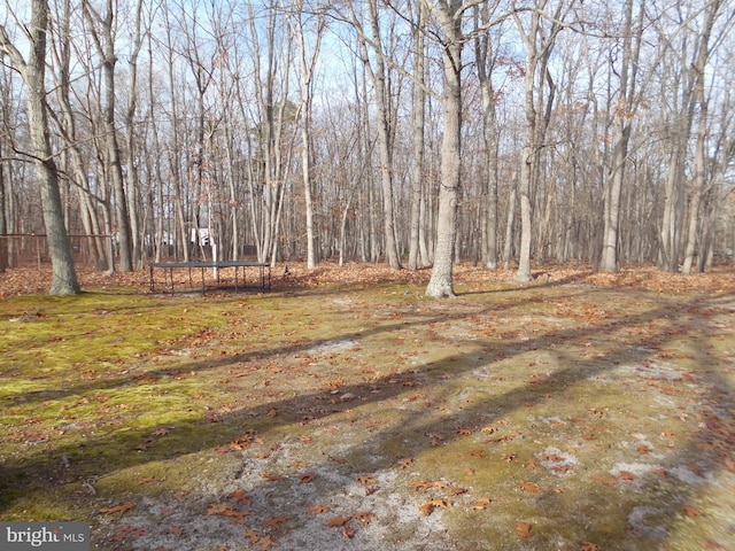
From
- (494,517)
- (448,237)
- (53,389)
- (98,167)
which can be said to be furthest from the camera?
(98,167)

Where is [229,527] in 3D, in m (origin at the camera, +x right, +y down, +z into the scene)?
(-0.82, 1.49, 2.52)

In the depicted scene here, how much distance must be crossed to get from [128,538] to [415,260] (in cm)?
1717

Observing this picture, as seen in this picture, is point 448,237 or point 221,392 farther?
point 448,237

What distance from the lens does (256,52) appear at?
23.6 meters

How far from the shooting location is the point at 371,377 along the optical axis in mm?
5277

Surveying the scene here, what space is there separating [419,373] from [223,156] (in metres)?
26.8

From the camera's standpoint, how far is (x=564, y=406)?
14.4 ft

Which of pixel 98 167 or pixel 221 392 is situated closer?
pixel 221 392

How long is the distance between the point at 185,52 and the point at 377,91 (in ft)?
35.3

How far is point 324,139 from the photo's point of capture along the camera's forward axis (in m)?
35.7

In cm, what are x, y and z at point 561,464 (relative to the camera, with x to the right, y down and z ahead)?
(149, 145, 327)

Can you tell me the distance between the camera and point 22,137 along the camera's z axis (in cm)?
3103

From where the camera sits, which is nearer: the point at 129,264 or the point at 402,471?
the point at 402,471

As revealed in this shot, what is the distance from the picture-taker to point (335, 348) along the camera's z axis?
21.5 ft

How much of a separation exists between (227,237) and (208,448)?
3635 centimetres

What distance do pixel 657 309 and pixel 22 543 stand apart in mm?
11766

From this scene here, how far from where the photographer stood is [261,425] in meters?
3.94

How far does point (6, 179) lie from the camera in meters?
29.8

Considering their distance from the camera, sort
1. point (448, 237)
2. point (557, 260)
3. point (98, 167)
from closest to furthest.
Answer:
point (448, 237) < point (98, 167) < point (557, 260)

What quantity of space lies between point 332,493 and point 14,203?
35449 mm

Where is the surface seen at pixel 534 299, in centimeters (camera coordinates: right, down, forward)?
(442, 62, 1125)

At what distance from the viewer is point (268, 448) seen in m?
3.50
